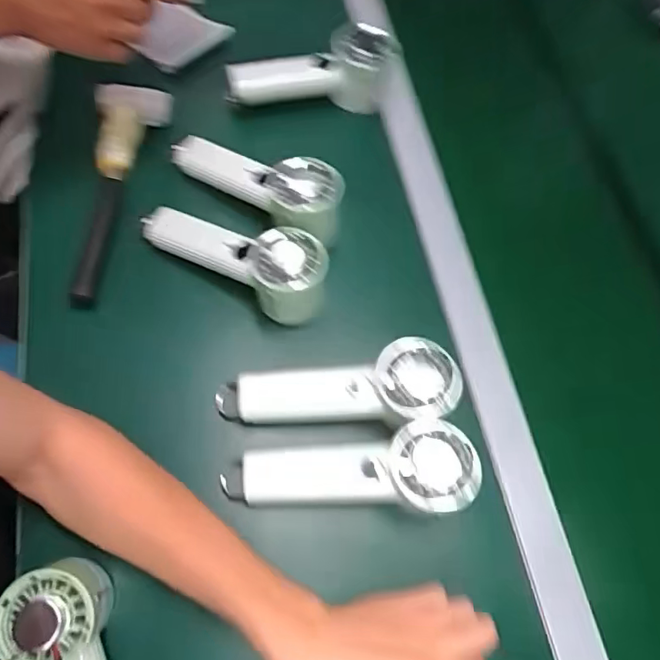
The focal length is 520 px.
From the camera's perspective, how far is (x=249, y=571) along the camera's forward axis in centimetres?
33.9

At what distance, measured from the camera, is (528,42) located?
835mm

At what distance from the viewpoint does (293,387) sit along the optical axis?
1.421 ft

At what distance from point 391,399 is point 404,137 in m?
0.361

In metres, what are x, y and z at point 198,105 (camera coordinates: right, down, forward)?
(-0.148, -0.249, 0.573)

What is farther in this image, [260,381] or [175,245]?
[175,245]

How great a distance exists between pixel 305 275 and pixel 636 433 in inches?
19.26

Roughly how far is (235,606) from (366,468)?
139 mm

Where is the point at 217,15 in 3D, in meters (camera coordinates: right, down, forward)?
(-0.142, -0.387, 0.644)

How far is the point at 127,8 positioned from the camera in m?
0.395

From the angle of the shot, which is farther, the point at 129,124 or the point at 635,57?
the point at 635,57

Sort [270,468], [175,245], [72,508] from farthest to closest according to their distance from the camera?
1. [175,245]
2. [270,468]
3. [72,508]

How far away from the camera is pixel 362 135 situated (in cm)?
56.9

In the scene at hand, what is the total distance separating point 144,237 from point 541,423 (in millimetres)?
546

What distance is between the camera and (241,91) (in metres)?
0.565

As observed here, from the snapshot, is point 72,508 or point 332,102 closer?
point 72,508

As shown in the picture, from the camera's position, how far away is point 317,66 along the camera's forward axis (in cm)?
57.6

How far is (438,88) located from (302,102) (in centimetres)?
40.2

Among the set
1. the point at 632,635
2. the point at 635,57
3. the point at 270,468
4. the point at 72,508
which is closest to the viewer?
the point at 72,508

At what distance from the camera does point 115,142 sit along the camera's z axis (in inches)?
20.08

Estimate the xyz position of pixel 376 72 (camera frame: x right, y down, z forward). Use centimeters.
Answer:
(4.6, -27.3, 57.1)

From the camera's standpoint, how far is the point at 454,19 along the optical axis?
2.721ft

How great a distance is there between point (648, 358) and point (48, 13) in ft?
2.270
